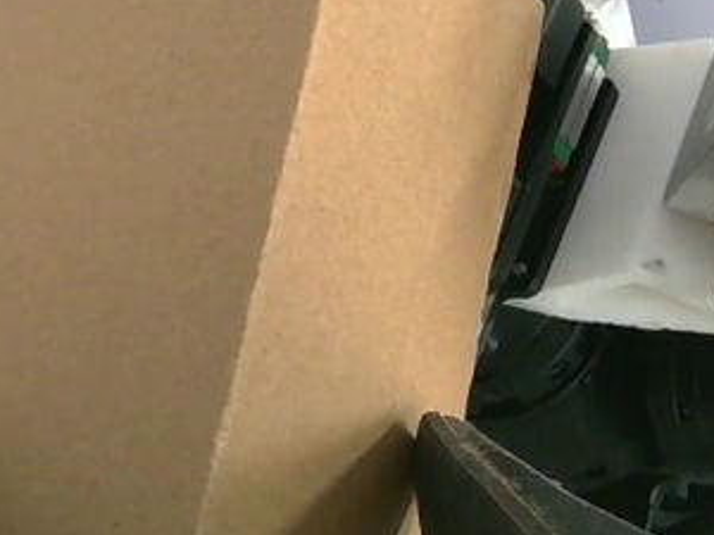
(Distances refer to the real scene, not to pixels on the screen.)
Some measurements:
- line length the spot at (431, 193) to the spot at (193, 317): 1.8 inches
- depth of the spot at (631, 491): 11.8 inches
- the spot at (484, 36)/the spot at (381, 215) closer to camera: The spot at (381, 215)
- camera-nearest of the spot at (431, 193) and the spot at (193, 317): The spot at (193, 317)
- farther item, the spot at (308, 103) vs the spot at (498, 84): The spot at (498, 84)
- the spot at (381, 215) to the spot at (631, 491) dist: 7.4 inches
